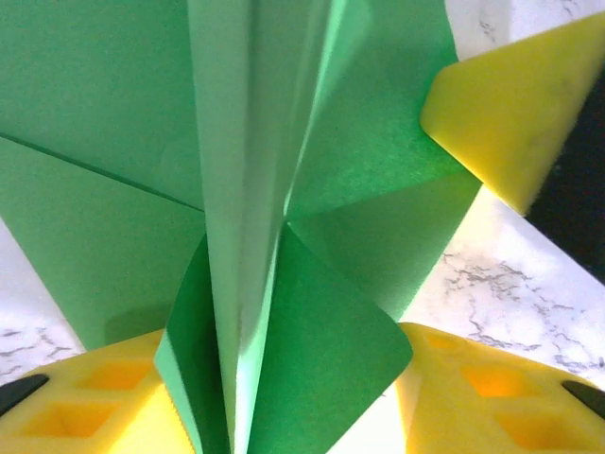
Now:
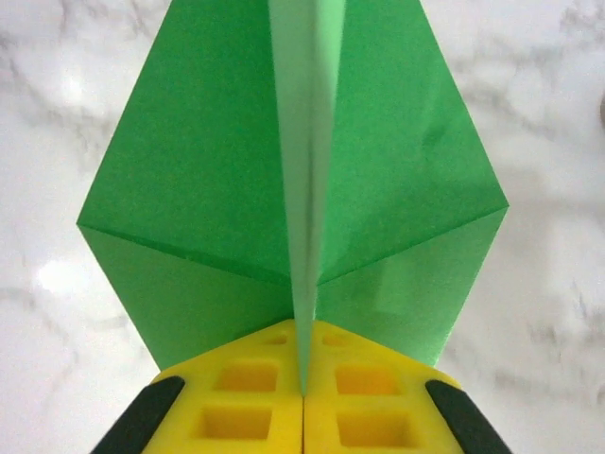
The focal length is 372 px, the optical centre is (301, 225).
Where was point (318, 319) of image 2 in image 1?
moved
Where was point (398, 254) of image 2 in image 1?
moved
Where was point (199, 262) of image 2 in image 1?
moved
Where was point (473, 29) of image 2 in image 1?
out of view
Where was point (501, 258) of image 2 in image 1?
out of view
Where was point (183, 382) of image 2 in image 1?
on the gripper
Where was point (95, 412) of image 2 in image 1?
out of view
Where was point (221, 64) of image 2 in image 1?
out of view
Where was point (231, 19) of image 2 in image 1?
out of view
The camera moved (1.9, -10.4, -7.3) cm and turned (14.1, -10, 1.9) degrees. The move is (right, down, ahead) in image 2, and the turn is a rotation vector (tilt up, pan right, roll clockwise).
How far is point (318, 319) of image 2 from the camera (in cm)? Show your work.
In image 1: it moved, so can't triangulate
Depth by eye ≈ 8.3 cm
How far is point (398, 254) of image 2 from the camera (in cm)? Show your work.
In image 1: it moved, so can't triangulate
Depth by eye ≈ 7.8 cm
